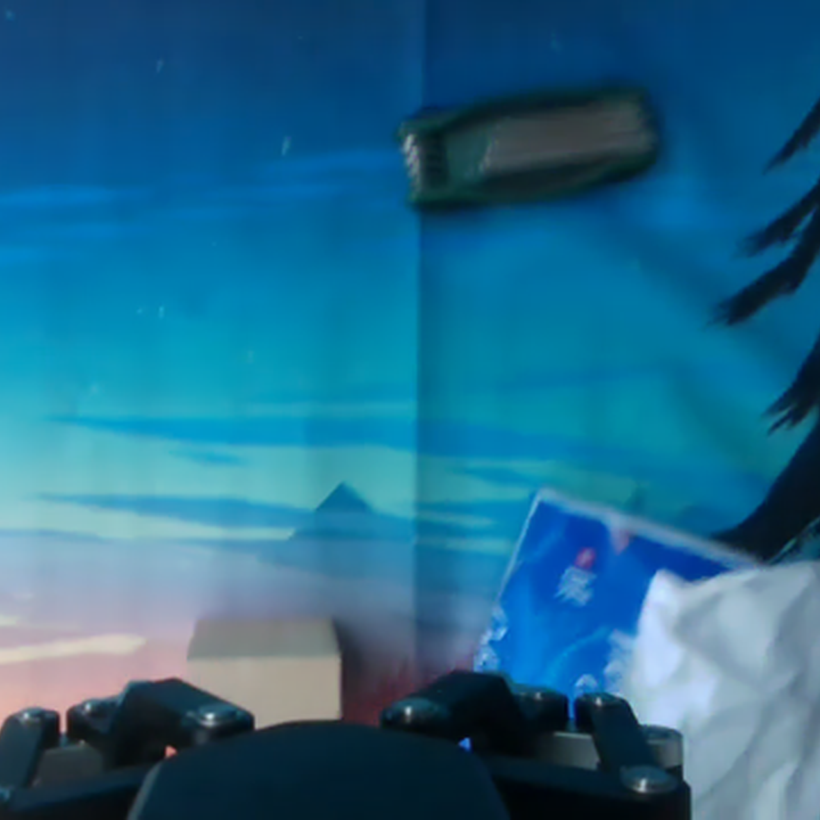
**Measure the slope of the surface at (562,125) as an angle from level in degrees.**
10 deg

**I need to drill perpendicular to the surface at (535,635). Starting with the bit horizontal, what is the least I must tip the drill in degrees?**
62 deg

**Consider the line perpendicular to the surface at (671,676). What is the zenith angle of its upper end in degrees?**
7 deg

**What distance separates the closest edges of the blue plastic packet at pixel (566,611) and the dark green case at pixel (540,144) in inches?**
4.8 inches

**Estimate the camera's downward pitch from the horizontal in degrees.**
81 deg

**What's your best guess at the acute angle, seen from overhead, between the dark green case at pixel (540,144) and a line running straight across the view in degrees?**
7 deg

